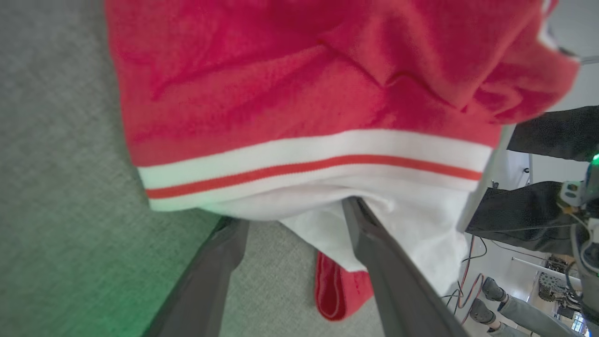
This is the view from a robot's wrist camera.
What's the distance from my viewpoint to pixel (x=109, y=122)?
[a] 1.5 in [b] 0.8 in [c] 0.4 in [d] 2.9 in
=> d
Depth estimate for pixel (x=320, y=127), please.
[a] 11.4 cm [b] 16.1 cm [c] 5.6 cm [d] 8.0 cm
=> d
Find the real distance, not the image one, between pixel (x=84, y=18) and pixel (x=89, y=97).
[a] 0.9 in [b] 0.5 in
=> a
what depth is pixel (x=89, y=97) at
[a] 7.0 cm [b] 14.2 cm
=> a
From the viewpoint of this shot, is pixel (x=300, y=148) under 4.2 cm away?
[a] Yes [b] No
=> b
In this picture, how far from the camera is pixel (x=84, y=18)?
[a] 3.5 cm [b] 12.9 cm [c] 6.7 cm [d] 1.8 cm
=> c
